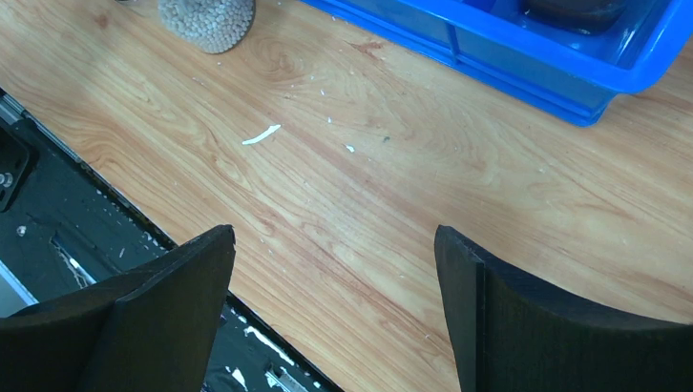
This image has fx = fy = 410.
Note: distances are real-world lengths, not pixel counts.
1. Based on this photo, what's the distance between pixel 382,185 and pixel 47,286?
12.6 inches
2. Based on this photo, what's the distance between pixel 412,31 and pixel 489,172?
3.8 inches
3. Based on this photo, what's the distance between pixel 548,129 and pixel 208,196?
9.6 inches
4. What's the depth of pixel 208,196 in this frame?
12.6 inches
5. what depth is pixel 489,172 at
9.8 inches
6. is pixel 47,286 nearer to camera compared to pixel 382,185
no
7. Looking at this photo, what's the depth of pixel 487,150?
9.8 inches
